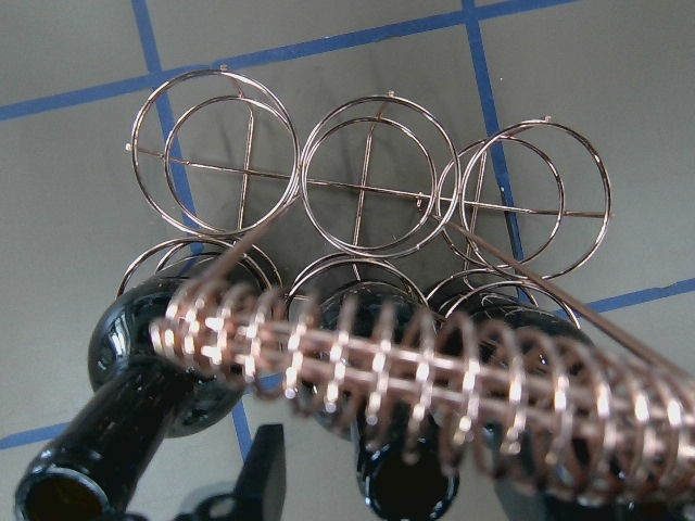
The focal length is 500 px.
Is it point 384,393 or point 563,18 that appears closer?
point 384,393

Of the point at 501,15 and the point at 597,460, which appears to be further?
the point at 501,15

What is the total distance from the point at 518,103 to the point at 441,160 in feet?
0.236

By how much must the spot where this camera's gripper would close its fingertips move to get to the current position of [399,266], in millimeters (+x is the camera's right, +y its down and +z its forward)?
(24, -53, 223)

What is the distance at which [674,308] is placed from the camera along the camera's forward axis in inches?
15.78

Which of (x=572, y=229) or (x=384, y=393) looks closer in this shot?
(x=384, y=393)

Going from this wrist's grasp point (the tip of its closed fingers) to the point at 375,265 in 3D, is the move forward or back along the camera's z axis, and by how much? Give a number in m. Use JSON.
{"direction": "forward", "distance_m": 0.217}

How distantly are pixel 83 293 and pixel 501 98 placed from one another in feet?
1.134

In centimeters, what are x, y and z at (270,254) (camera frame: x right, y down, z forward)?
(-6.3, -0.2, 37.9)

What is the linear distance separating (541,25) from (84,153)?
35.1 cm

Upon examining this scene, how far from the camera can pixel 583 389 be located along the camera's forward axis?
0.076 m

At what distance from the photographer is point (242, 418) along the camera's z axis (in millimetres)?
388

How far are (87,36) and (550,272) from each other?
0.386 meters

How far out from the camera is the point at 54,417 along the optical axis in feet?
1.251

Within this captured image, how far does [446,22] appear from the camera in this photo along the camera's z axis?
0.370 meters

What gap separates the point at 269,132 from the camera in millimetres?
371

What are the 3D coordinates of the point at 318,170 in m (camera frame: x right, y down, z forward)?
(-0.026, -0.065, 0.375)

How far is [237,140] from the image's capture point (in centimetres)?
37.0

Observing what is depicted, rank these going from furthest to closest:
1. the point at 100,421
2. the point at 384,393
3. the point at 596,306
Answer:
the point at 596,306
the point at 100,421
the point at 384,393

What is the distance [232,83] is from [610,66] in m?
0.284

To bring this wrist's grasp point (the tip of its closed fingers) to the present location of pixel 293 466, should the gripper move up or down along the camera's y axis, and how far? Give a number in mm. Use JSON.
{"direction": "down", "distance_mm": 104}

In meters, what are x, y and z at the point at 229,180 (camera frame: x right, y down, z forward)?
(-0.092, -0.057, 0.373)

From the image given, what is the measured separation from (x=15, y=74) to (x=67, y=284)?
0.156m

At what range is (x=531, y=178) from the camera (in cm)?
38.4

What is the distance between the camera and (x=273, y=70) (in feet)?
1.203

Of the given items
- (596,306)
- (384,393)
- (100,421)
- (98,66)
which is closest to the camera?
(384,393)

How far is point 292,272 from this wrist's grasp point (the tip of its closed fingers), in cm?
23.3
